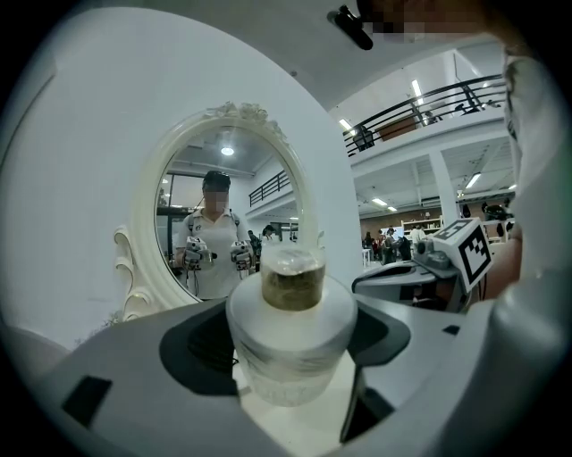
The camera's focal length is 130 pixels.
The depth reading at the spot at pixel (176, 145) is 24.2 cm.
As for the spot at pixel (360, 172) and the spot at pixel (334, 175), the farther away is the spot at pixel (360, 172).
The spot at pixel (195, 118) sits 25.7 cm from the camera.
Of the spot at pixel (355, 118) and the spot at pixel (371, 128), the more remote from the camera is the spot at pixel (355, 118).
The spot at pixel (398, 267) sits 16.9 cm from the camera.
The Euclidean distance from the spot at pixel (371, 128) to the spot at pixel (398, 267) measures 350.6 cm.
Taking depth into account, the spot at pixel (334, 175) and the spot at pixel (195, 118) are 66.0 cm apart.
